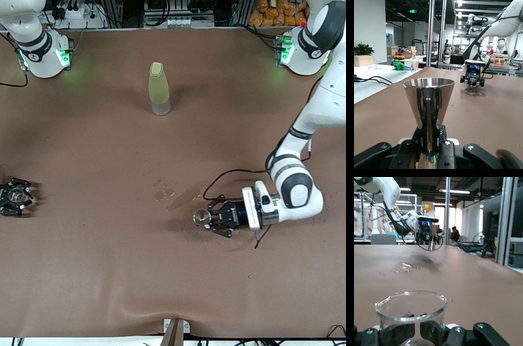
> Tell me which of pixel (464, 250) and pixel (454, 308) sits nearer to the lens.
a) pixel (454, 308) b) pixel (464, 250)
a)
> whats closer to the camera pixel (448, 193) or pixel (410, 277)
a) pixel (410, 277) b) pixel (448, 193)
a)
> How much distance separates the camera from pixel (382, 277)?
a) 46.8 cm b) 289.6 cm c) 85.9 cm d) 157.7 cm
a)
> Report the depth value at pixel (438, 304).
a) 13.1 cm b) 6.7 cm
a)
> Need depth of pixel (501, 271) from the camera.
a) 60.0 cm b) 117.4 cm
a)
